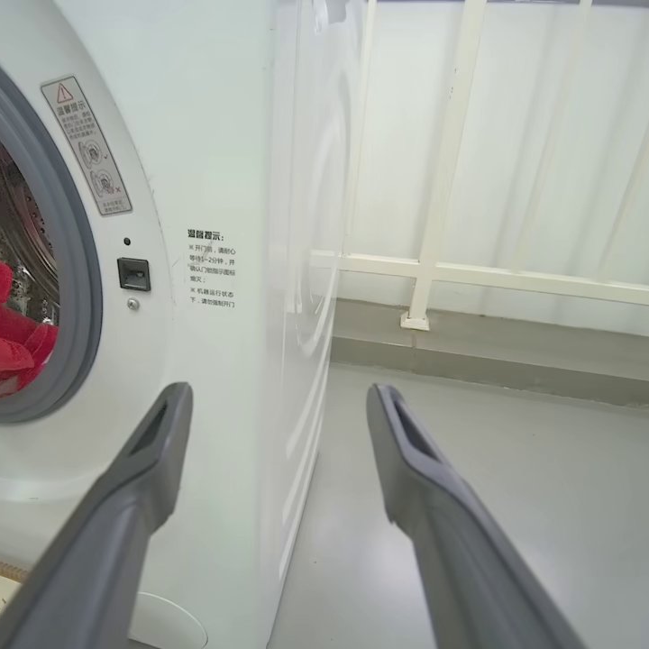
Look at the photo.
breadth of the printed notice at pixel <212, 255> ... 32mm
max dimension of the printed notice at pixel <212, 255> ... 47mm
